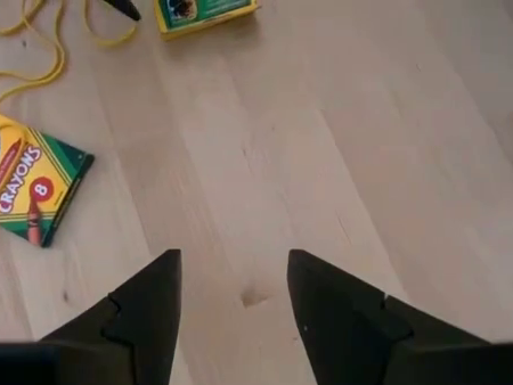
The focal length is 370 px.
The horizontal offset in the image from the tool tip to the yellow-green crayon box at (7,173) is 150 millimeters left.
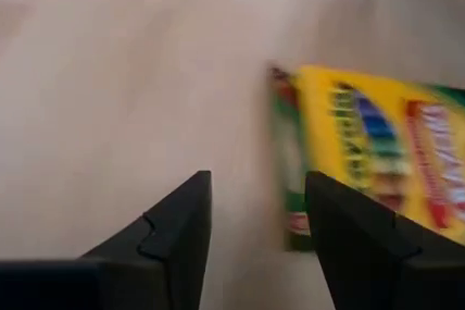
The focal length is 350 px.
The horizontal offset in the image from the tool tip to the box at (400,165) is 53 millimeters right.
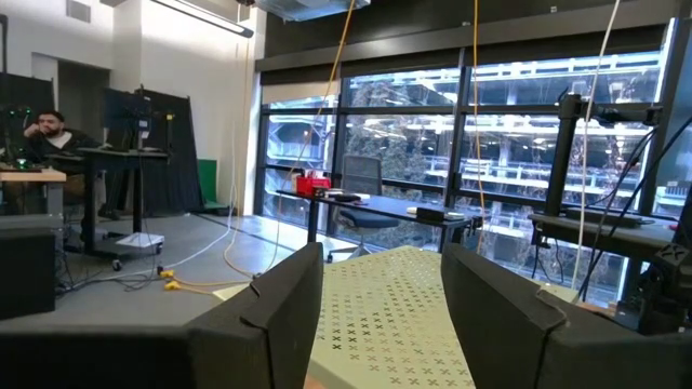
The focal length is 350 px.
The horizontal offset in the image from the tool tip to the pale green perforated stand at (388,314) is 23 millimeters right.
